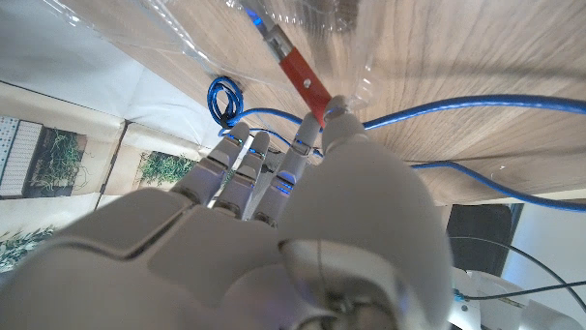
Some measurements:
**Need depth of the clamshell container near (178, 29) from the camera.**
That's 26.4 cm.

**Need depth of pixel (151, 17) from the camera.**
That's 26.8 cm.

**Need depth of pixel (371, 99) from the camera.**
That's 22.5 cm.

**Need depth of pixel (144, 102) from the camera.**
That's 57.0 cm.

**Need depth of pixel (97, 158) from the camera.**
That's 51.2 cm.

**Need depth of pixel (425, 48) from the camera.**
That's 13.9 cm.

